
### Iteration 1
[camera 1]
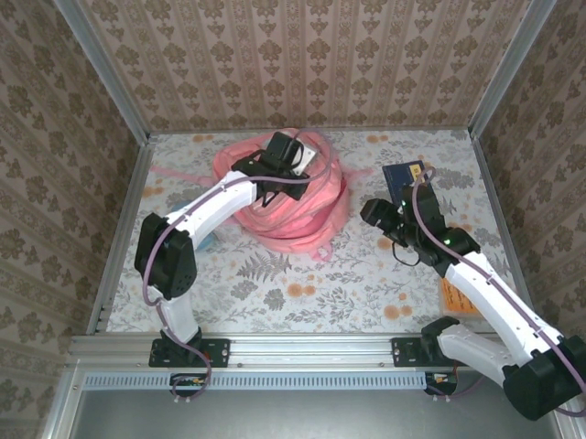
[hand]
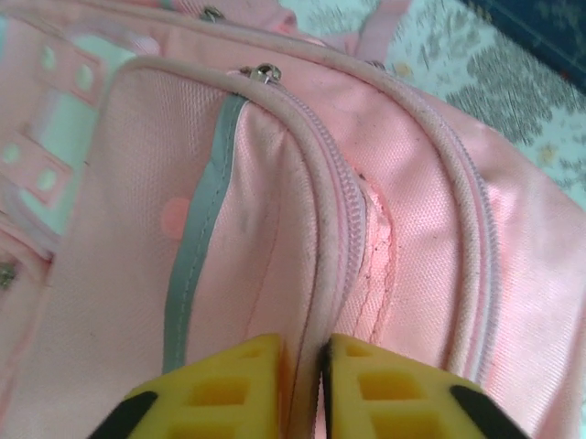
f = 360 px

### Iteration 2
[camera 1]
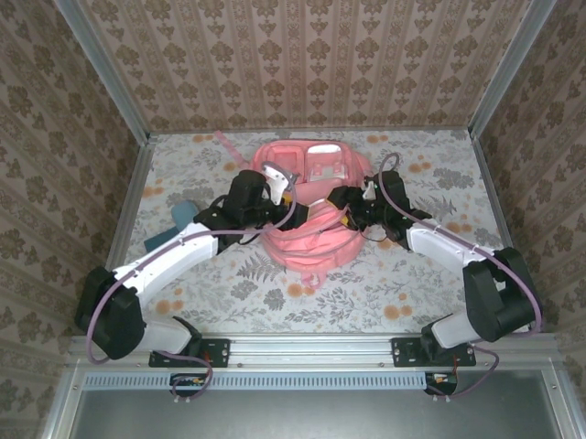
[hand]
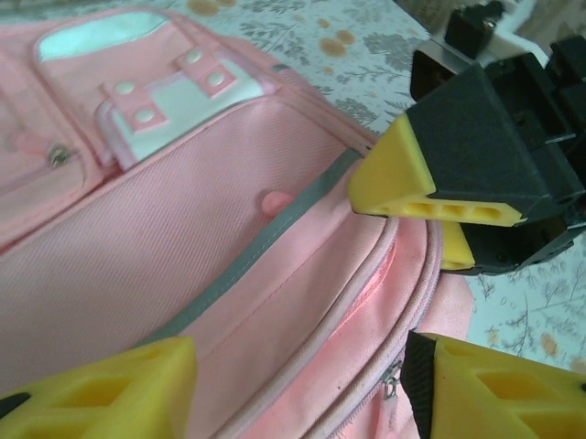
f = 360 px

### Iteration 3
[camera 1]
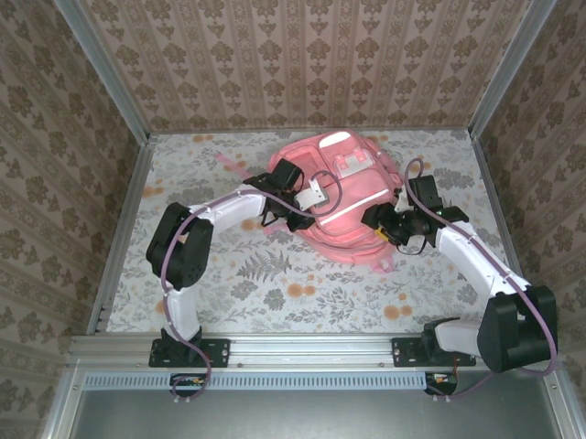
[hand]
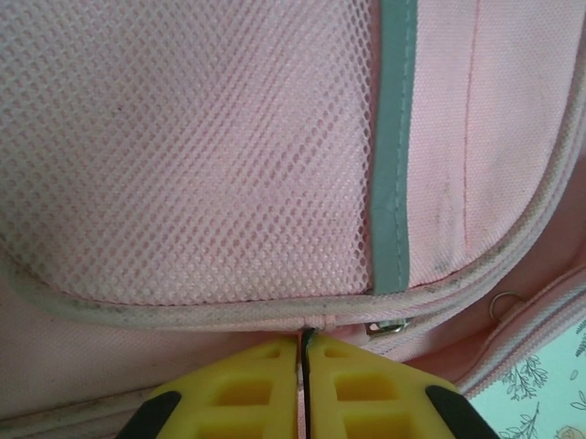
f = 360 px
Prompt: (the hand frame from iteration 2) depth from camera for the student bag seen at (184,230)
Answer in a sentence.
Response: Its depth is about 21.5 cm.

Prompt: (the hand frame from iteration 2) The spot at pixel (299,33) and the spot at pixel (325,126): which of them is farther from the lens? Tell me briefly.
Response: The spot at pixel (299,33), I'd say.

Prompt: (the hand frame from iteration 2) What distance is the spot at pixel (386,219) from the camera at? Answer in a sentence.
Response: Its depth is about 18.1 cm.

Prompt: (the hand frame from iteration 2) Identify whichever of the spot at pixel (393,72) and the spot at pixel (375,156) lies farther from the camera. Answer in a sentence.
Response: The spot at pixel (393,72) is further away.

